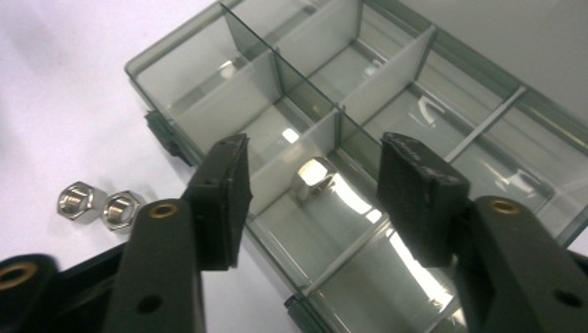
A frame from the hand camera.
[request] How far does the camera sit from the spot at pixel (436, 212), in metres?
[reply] 0.073 m
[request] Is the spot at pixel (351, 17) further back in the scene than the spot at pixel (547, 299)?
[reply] Yes
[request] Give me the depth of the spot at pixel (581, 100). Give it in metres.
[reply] 0.163 m
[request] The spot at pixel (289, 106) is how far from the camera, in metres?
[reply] 0.184 m
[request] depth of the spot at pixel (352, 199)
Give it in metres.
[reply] 0.159 m
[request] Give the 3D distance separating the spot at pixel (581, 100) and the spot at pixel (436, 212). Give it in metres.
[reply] 0.159 m
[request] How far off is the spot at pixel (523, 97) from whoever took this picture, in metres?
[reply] 0.131 m
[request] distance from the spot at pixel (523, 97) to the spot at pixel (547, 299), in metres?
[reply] 0.117 m
